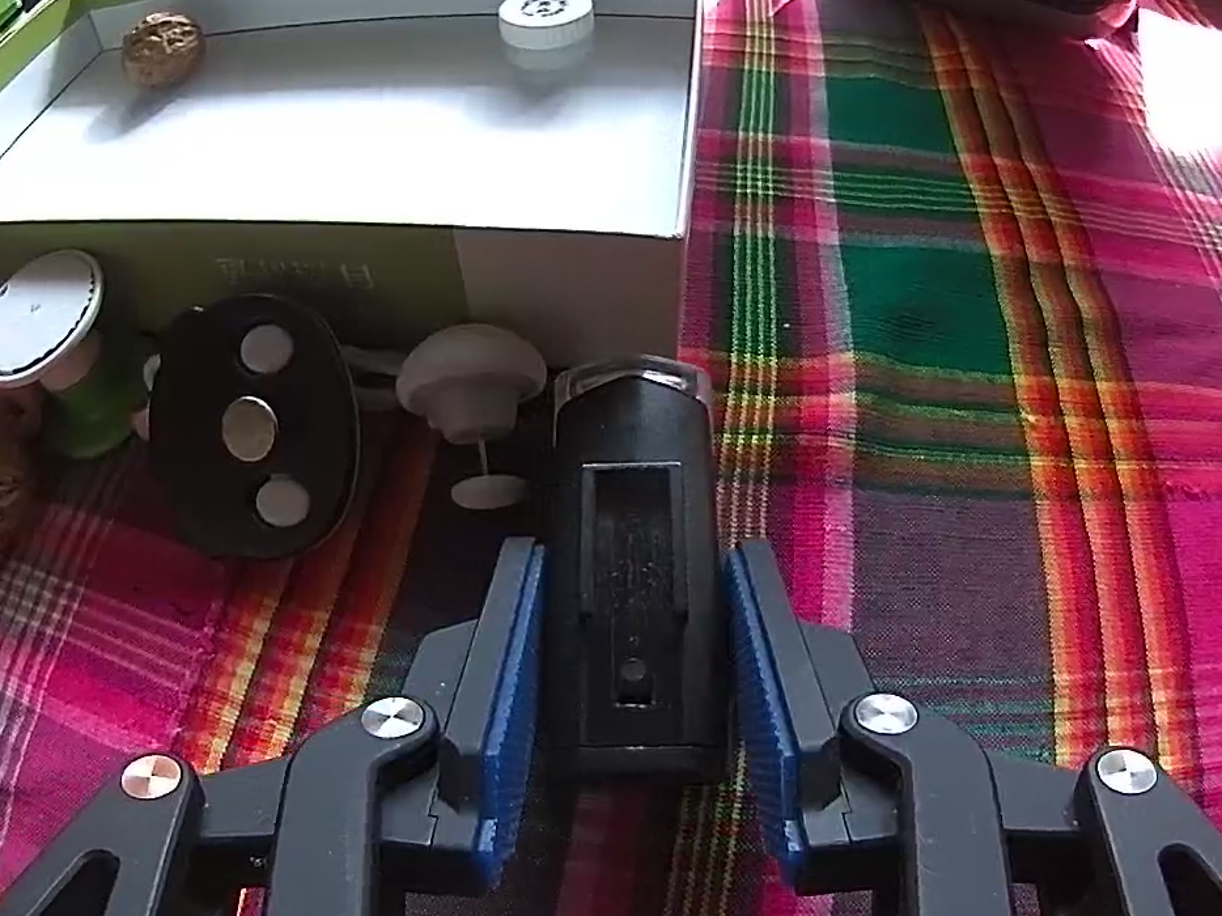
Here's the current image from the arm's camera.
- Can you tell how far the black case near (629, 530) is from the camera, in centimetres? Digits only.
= 10.9
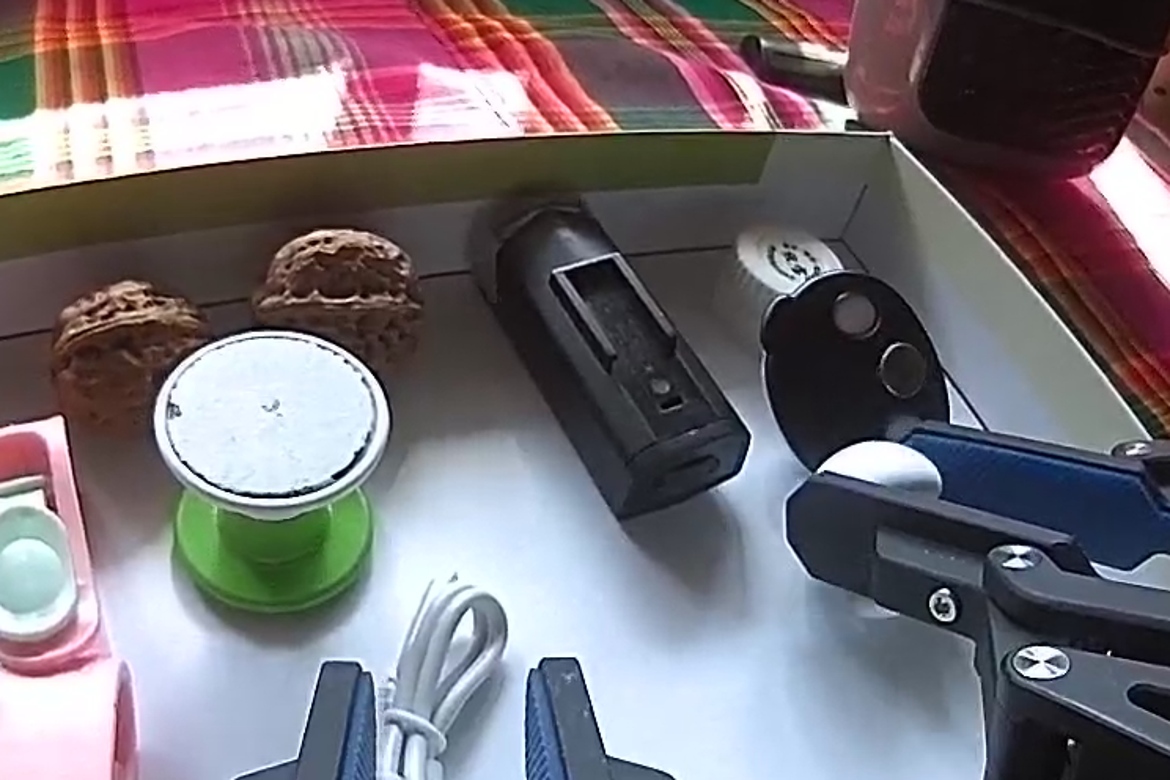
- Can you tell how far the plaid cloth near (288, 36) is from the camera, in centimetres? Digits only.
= 27.5
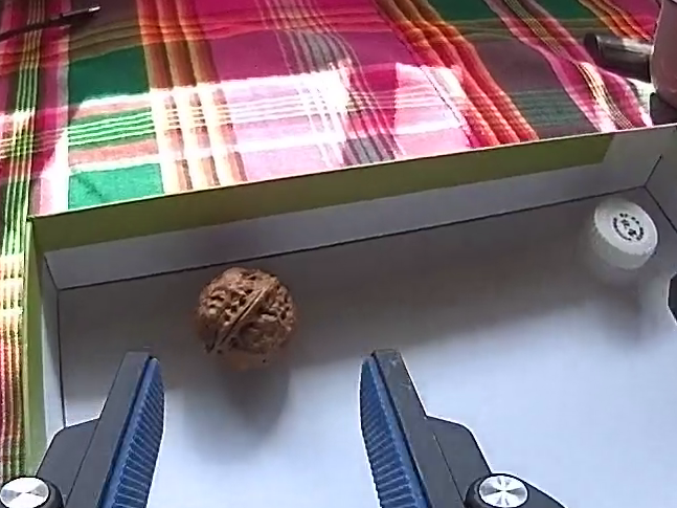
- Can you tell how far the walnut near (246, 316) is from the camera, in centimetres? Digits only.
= 16.8
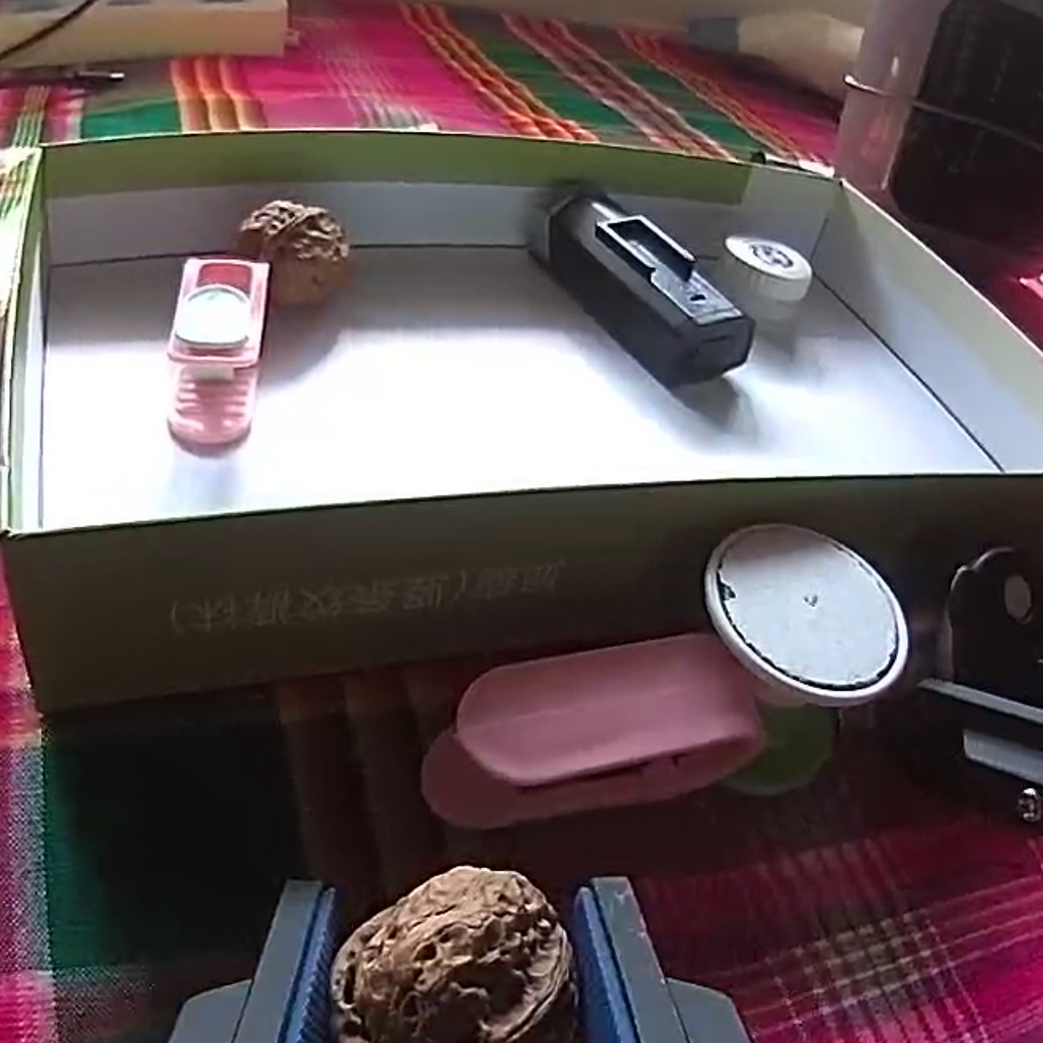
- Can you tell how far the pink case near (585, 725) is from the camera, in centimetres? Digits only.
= 12.8
